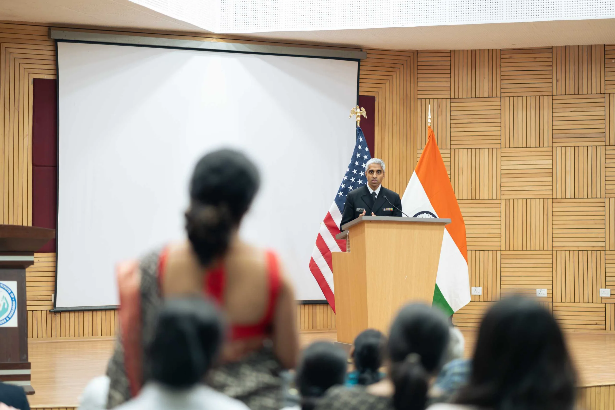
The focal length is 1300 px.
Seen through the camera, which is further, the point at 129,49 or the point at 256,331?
the point at 129,49

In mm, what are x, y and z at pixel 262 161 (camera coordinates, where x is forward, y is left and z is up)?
(14453, 497, 486)

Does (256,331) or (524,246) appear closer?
(256,331)

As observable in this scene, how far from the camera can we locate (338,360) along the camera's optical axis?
3.35 m

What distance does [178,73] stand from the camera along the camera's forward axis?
1420cm

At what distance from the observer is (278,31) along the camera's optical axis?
14164 millimetres

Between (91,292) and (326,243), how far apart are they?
2587 mm

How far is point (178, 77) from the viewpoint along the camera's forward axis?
1419cm

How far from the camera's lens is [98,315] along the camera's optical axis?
1357 centimetres

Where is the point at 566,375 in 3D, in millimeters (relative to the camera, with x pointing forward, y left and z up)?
(2186, -438, -288)

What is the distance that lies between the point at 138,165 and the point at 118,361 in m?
11.0

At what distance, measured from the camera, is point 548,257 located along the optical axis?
1502cm

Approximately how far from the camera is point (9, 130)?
13430mm

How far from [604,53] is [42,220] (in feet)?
21.9

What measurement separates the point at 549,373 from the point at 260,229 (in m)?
12.2

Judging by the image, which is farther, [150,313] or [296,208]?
[296,208]

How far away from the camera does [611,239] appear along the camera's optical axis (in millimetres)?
14852

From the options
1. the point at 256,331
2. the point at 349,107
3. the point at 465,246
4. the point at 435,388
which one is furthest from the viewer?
the point at 349,107

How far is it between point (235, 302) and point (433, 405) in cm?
47

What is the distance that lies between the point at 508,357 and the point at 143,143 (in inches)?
470

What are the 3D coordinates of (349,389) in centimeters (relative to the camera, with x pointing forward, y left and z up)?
(300, -10, -43)

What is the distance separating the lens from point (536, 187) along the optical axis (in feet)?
49.8

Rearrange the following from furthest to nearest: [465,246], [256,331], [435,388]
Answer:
[465,246] > [435,388] > [256,331]
